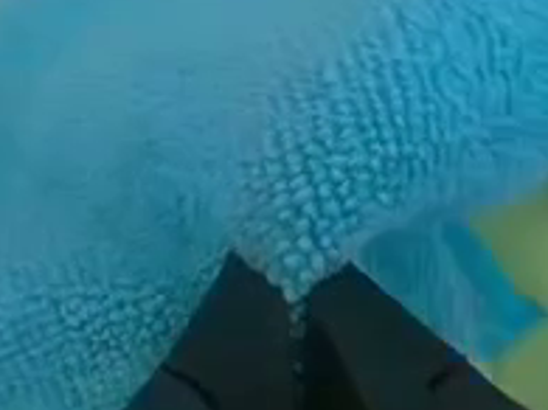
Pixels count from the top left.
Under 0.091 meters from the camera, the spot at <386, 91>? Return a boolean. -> False
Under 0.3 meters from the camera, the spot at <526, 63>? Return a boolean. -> True
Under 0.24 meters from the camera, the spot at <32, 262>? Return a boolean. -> True
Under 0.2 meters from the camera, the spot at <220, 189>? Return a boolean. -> True
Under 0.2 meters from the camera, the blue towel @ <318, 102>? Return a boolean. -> True
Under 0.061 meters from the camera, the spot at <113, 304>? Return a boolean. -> False
